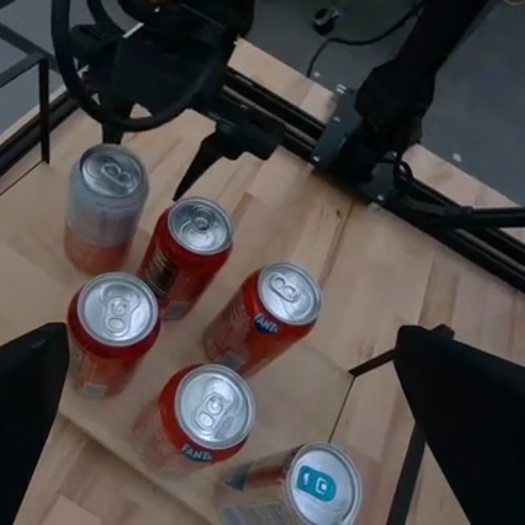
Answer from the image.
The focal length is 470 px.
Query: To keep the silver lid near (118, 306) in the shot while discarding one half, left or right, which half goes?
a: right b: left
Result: a
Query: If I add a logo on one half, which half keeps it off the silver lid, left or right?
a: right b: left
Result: a
